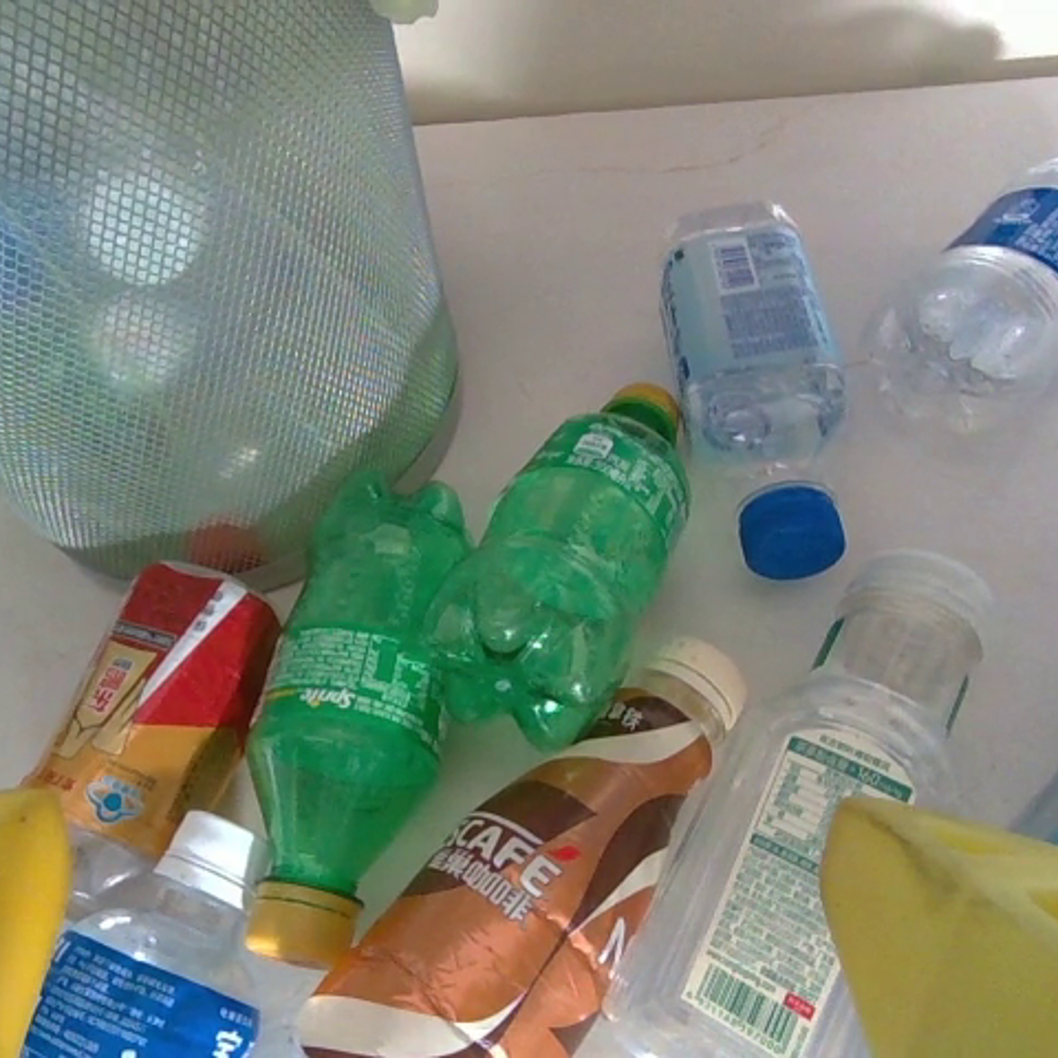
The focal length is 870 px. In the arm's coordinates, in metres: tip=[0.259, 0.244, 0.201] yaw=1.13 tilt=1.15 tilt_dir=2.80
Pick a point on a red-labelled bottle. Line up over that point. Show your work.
Red-labelled bottle: pixel (164, 695)
Spot straight below the gripper: (570, 1035)
Offset right in the image ≈ -0.120 m
Offset up in the image ≈ 0.097 m
Image right, in the arm's axes = (cos(yaw), sin(yaw)) = (cos(1.13), sin(1.13)) = (0.427, 0.904)
Image up, in the arm's axes = (-sin(yaw), cos(yaw)) = (-0.904, 0.427)
Move = offset right × image right + offset up × image up = -0.120 × (0.427, 0.904) + 0.097 × (-0.904, 0.427) = (-0.139, -0.067) m
Target = tip + move = (0.259, 0.244) + (-0.139, -0.067) = (0.120, 0.177) m
Distance to move = √((-0.139)² + (-0.067)²) = 0.154 m
Already lined up (within 0.02 m)? 0.154 ≥ 0.02, so no
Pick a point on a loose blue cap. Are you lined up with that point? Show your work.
Loose blue cap: pixel (785, 530)
Spot straight below the gripper: (570, 1035)
Offset right in the image ≈ 0.081 m
Offset up in the image ≈ 0.144 m
Image right, in the arm's axes = (cos(yaw), sin(yaw)) = (cos(1.13), sin(1.13)) = (0.427, 0.904)
Image up, in the arm's axes = (-sin(yaw), cos(yaw)) = (-0.904, 0.427)
Move = offset right × image right + offset up × image up = 0.081 × (0.427, 0.904) + 0.144 × (-0.904, 0.427) = (-0.096, 0.135) m
Target = tip + move = (0.259, 0.244) + (-0.096, 0.135) = (0.163, 0.379) m
Distance to move = √((-0.096)² + 0.135²) = 0.166 m
Lined up (within 0.02 m)? 0.166 ≥ 0.02, so no
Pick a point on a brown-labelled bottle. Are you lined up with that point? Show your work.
Brown-labelled bottle: pixel (505, 904)
Spot straight below the gripper: (570, 1035)
Offset right in the image ≈ -0.013 m
Offset up in the image ≈ 0.027 m
Image right, in the arm's axes = (cos(yaw), sin(yaw)) = (cos(1.13), sin(1.13)) = (0.427, 0.904)
Image up, in the arm's axes = (-sin(yaw), cos(yaw)) = (-0.904, 0.427)
Move = offset right × image right + offset up × image up = -0.013 × (0.427, 0.904) + 0.027 × (-0.904, 0.427) = (-0.030, 0.000) m
Target = tip + move = (0.259, 0.244) + (-0.030, 0.000) = (0.229, 0.244) m
Distance to move = √((-0.030)² + 0.000²) = 0.030 m
Lined up (within 0.02 m)? 0.030 ≥ 0.02, so no
